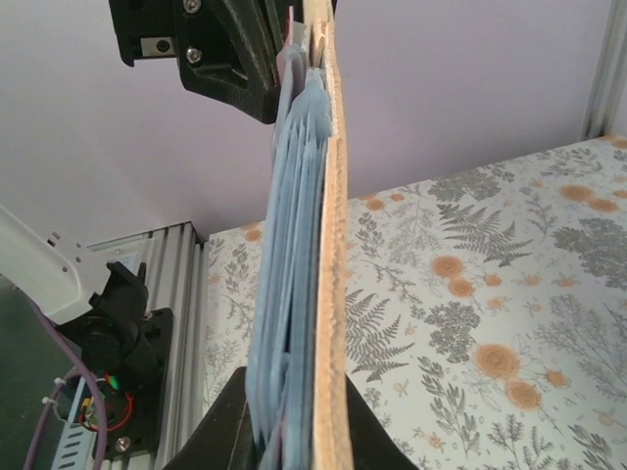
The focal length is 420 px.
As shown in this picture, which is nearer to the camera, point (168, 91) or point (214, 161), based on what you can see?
point (168, 91)

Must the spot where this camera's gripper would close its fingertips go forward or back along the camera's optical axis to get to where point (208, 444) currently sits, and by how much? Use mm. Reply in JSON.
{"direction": "back", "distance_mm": 37}

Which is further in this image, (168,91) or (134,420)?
(168,91)

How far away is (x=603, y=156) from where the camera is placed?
686 millimetres

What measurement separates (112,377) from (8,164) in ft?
1.351

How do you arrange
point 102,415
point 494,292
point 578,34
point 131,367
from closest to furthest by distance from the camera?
1. point 102,415
2. point 131,367
3. point 494,292
4. point 578,34

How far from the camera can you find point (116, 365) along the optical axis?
16.70 inches

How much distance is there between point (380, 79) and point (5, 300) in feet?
2.302

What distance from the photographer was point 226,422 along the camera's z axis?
6.5 cm

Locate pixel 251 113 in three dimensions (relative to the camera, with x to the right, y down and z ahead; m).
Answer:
(-0.022, -0.043, 0.147)

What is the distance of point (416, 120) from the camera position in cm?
70.0

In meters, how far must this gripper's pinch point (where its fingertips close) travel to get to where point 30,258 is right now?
0.346

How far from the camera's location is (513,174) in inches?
27.12

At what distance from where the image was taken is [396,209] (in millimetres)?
673

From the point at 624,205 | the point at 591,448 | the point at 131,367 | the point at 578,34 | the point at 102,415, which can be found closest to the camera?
the point at 591,448

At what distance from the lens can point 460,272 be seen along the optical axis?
0.548 m

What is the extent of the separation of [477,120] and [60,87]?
64.9cm

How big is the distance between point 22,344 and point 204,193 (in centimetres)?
35.5

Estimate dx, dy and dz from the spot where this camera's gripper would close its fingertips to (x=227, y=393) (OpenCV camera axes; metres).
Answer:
(-0.011, -0.006, -0.020)

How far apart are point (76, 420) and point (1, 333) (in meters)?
0.251

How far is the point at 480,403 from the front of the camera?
0.413 meters

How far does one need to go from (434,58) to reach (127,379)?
0.606m

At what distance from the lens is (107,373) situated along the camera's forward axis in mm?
443

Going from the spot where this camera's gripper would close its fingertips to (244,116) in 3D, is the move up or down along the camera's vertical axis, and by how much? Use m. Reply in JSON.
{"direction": "up", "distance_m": 0.218}

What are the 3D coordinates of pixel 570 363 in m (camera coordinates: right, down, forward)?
(0.254, 0.128, 0.429)

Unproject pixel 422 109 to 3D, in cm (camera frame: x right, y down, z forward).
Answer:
(17.4, -20.2, 68.9)

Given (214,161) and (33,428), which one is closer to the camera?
(33,428)
